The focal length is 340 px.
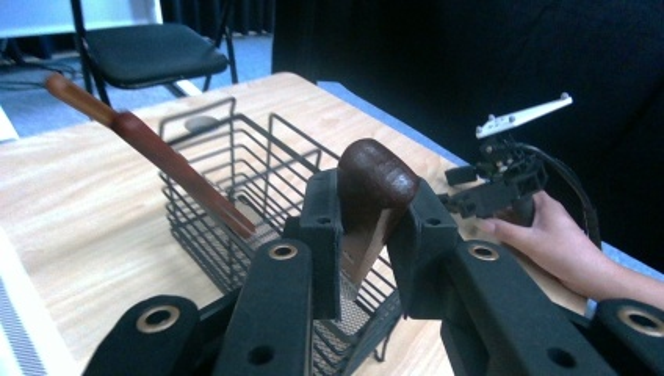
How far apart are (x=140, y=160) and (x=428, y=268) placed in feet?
1.405

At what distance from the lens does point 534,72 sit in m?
1.057

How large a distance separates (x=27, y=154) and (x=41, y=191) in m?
0.074

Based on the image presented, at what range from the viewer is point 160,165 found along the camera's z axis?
0.143m

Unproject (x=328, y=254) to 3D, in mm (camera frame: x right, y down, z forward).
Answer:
(-1, 15, 78)

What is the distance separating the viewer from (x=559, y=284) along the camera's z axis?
0.374m

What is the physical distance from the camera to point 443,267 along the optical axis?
0.257 ft

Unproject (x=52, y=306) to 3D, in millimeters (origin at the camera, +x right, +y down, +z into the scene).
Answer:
(-226, 95, 272)

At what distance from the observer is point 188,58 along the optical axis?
106.9cm

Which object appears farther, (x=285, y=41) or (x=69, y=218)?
(x=285, y=41)

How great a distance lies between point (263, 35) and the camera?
2.687m

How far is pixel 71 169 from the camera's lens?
1.267 ft

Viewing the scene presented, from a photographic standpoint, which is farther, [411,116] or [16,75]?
[16,75]

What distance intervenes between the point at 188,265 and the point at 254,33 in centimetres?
270.3

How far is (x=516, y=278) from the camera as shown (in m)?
0.064

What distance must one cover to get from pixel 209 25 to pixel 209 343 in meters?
2.566

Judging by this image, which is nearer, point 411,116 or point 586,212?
point 586,212

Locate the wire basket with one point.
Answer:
(235, 180)
